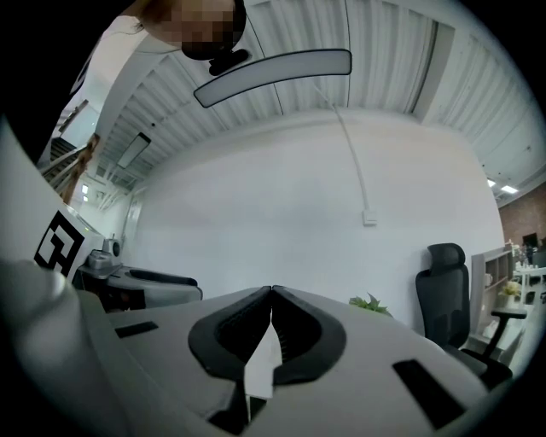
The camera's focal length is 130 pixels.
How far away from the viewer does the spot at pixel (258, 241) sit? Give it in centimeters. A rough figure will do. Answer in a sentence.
It's 81 cm away.
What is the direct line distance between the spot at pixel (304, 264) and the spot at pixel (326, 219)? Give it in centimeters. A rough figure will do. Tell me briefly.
Approximately 29 cm.
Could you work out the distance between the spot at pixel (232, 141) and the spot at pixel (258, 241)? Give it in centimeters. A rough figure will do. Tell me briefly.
Roughly 113 cm in a straight line.
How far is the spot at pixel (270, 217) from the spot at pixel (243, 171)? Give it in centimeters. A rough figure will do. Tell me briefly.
Around 50 cm.
